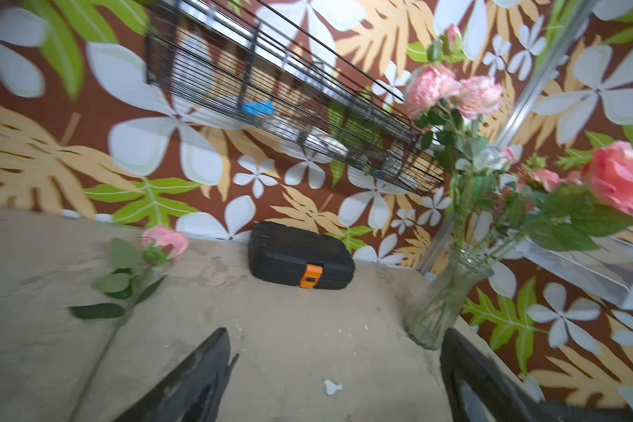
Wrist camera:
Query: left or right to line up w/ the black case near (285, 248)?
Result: left
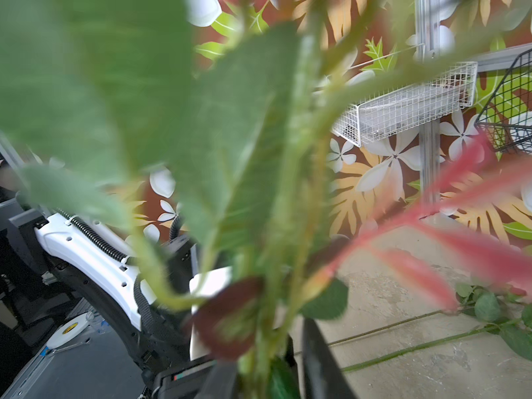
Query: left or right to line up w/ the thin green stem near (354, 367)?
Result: right
